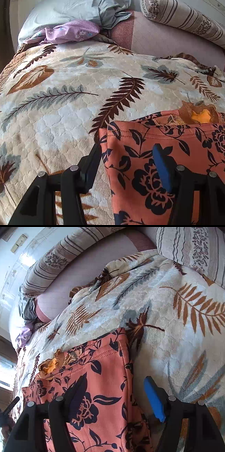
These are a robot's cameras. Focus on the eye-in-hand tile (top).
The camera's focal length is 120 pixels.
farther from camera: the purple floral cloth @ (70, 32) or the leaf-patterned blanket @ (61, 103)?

That's the purple floral cloth.

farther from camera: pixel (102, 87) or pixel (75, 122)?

That's pixel (102, 87).

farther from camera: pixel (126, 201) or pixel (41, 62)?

That's pixel (41, 62).

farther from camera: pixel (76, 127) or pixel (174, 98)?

That's pixel (174, 98).

